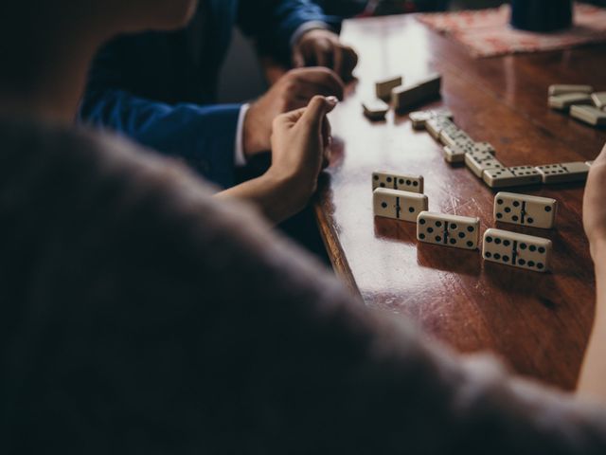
Nearer to camera: point 461,324, or the white shirt cuff at 240,137? Answer: Point 461,324
How far is the domino with black pips at 517,250 from where the picture was taken? Report lengths in mm. Roughly is fine. Answer: 763 millimeters
Is point 51,16 nearer than 200 millimeters to the camera or not? (Y/N) Answer: N
